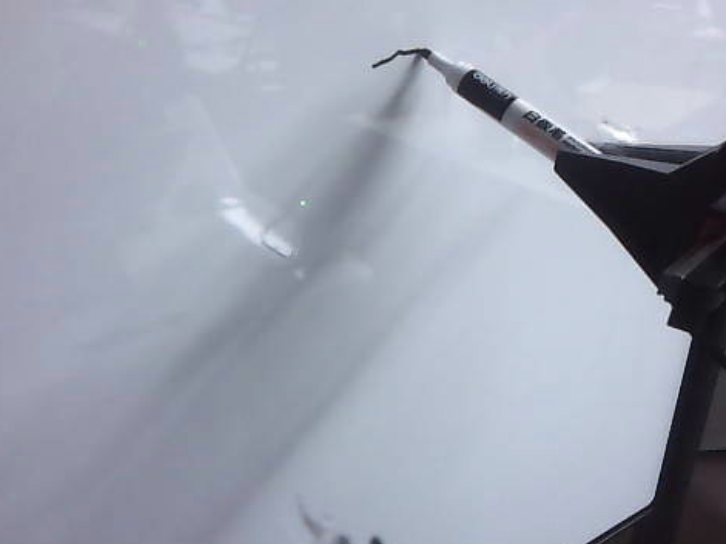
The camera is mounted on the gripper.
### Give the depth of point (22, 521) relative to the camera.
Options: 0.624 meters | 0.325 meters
0.325 meters

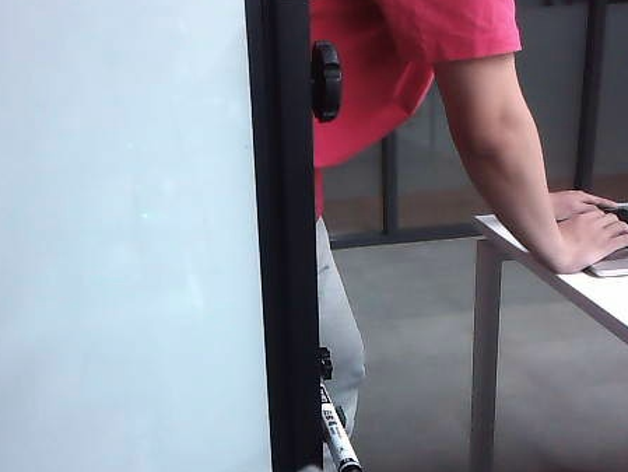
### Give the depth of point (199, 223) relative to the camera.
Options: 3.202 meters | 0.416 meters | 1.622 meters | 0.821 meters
0.416 meters

